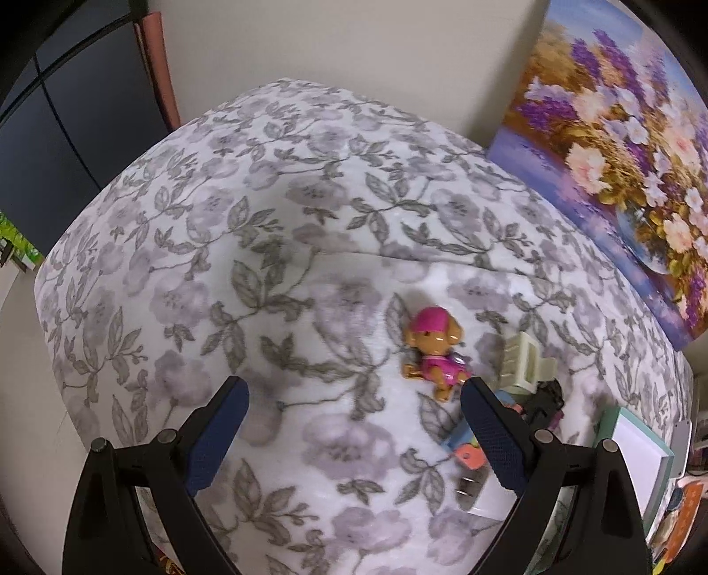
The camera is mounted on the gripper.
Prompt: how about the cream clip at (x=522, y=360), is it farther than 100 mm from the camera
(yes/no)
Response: yes

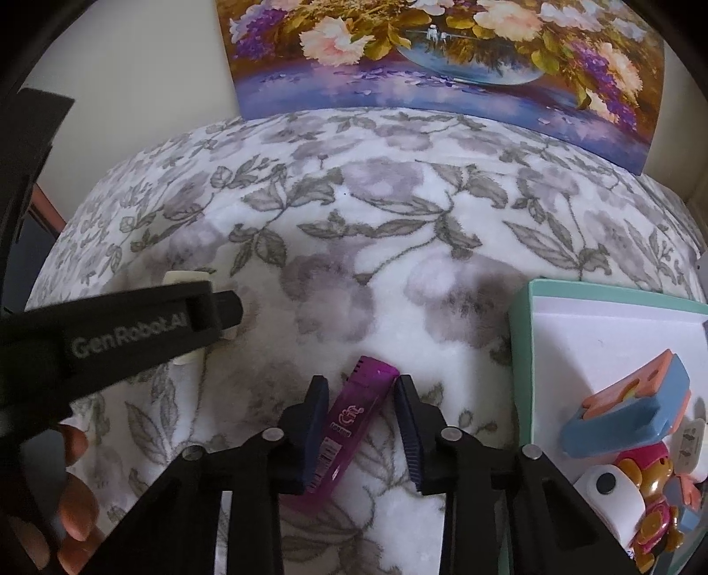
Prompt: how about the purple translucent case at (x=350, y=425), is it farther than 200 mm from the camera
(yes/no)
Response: no

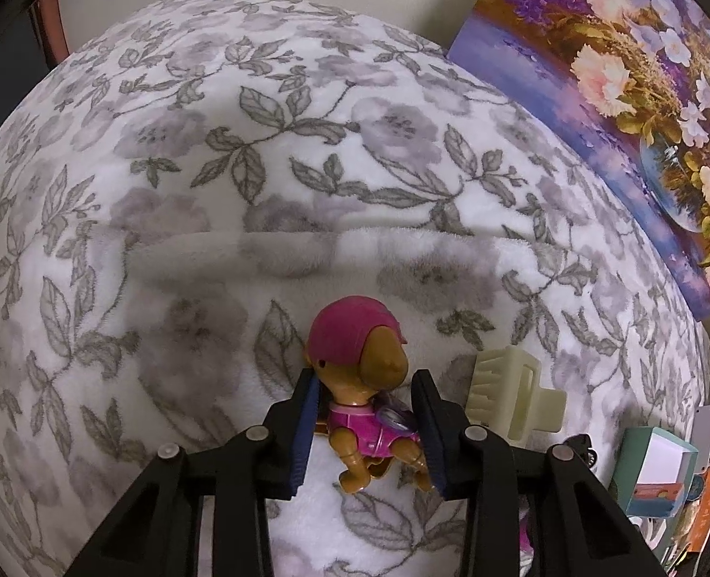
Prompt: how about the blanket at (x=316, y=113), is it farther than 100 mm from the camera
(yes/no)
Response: yes

